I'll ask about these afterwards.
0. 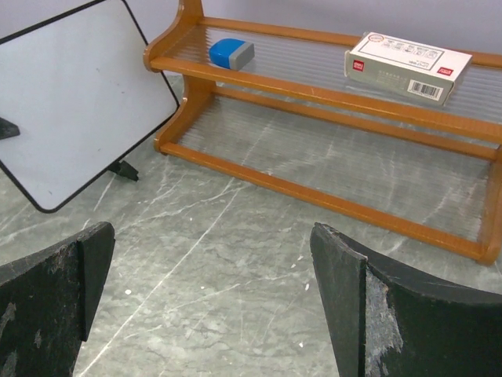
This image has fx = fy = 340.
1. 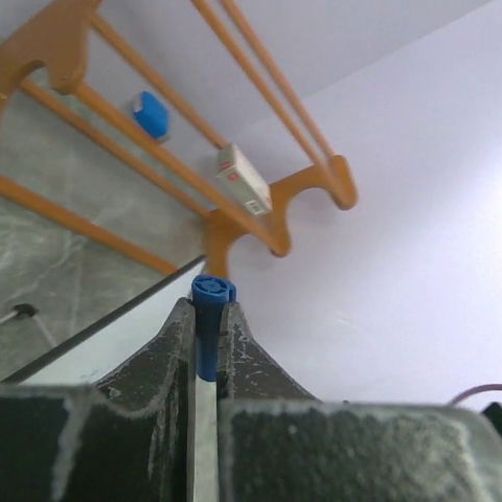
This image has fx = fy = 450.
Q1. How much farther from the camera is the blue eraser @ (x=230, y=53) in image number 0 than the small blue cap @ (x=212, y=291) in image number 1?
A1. 30.5 cm

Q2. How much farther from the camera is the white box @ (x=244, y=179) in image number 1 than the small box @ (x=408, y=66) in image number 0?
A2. 31.5 cm

